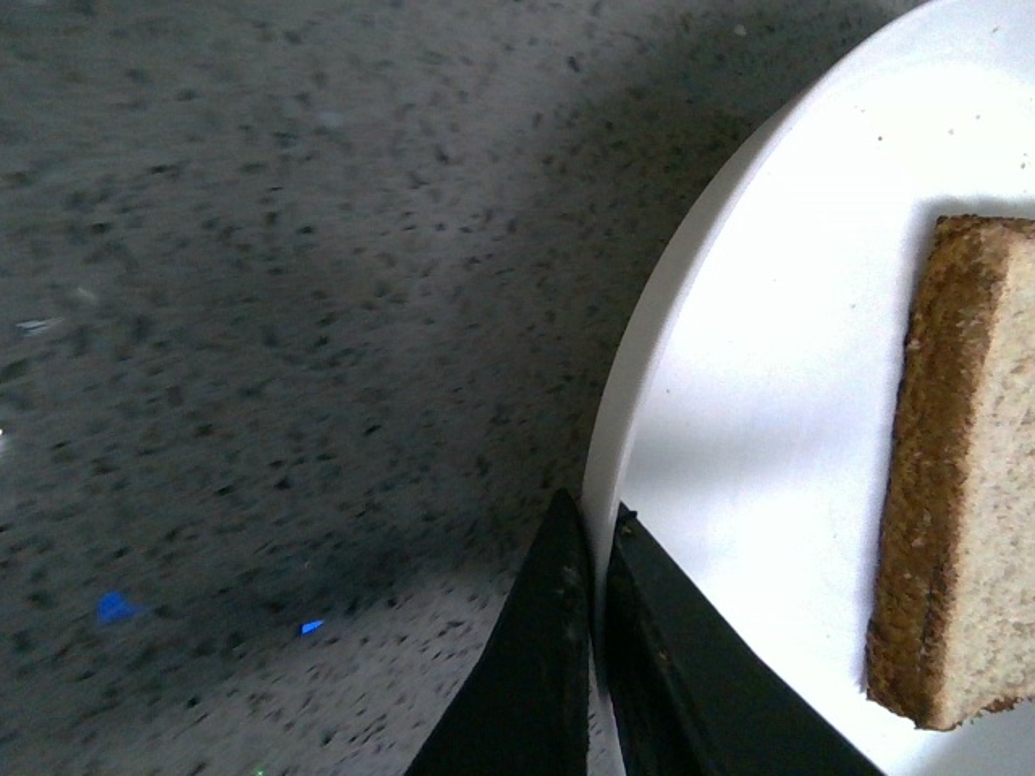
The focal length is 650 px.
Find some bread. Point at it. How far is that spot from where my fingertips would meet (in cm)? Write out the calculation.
Where the fingertips would meet: pixel (582, 514), depth ~ 10.2 cm
Bread: pixel (950, 639), depth ~ 10.8 cm
Forward = object depth - fingertip depth = 10.8 - 10.2 = 0.6 cm
Right of the fingertips ~ 6.3 cm
Down from the fingertips ~ 2.2 cm
Straight-line distance = sqrt(forward**2 + right**2 + down**2) = sqrt(0.6**2 + 6.3**2 + 2.2**2) = 6.7 cm
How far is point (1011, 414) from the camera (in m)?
0.125
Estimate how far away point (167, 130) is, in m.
0.082
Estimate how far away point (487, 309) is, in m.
0.111
